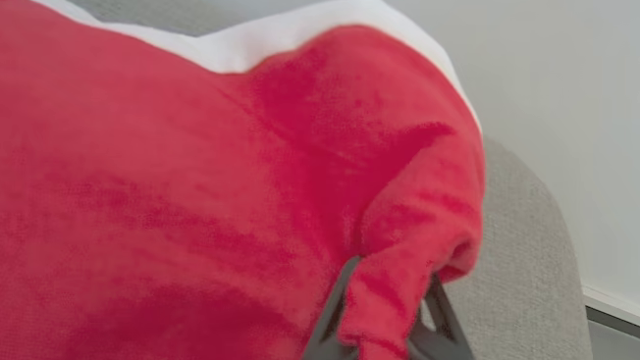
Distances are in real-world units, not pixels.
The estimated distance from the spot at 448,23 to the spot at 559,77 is eleven centimetres.
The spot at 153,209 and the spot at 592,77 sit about thirty-six centimetres from each other.
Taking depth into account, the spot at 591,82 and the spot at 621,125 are six centimetres apart.
